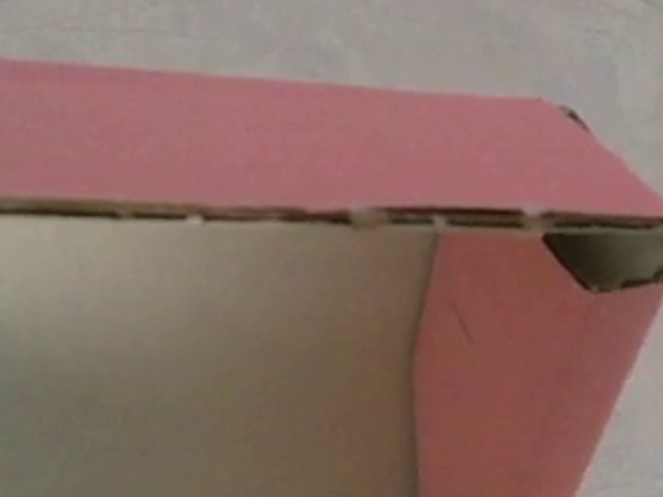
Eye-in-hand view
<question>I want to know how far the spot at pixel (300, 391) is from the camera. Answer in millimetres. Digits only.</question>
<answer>97</answer>
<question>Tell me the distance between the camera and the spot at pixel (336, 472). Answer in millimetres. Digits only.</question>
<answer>101</answer>
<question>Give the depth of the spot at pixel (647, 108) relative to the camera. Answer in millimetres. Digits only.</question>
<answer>350</answer>
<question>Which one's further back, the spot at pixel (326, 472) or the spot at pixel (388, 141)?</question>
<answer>spot at pixel (326, 472)</answer>
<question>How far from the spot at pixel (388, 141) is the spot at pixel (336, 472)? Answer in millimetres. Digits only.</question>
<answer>48</answer>
